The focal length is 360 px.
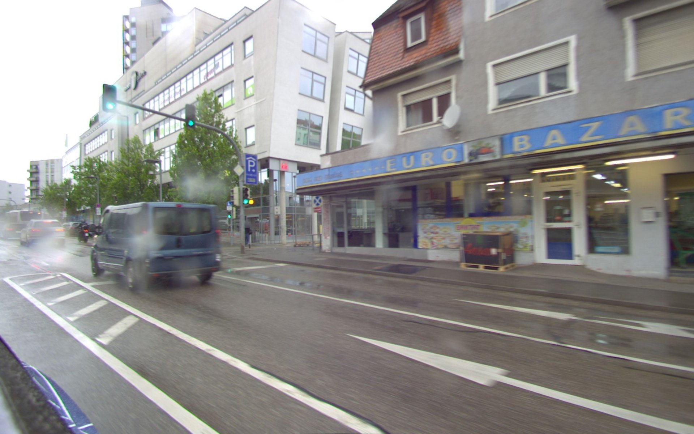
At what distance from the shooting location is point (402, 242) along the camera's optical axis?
52.4 feet

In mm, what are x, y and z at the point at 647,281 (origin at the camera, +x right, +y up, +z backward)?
(6667, -1398, -7862)

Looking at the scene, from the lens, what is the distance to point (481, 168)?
31.4 ft

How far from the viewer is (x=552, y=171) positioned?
9765 mm

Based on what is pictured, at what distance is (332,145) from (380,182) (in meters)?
24.8

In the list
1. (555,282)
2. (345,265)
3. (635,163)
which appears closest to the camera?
(635,163)

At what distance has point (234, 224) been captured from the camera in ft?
26.8

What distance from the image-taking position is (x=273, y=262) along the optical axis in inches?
541

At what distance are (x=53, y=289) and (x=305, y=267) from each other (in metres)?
6.65

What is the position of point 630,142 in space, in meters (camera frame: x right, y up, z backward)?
(5.91, 1.46, -7.39)

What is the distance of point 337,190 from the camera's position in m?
13.7

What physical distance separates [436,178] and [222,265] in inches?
271

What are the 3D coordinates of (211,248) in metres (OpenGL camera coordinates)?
(-2.75, -0.67, -7.64)

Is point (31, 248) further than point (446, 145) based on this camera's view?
Yes

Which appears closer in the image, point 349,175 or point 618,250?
point 618,250

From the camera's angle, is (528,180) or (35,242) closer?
(528,180)

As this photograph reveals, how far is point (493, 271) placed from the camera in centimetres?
962

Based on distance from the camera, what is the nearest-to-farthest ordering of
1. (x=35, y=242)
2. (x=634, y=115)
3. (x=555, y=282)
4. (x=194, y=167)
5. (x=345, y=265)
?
(x=634, y=115) → (x=555, y=282) → (x=345, y=265) → (x=35, y=242) → (x=194, y=167)

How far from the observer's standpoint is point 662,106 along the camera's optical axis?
280 inches

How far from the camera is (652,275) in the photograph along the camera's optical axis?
8240mm

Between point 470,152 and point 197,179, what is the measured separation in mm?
21955

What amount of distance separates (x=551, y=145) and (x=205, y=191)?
24.9m

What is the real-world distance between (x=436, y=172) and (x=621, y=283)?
5.00m
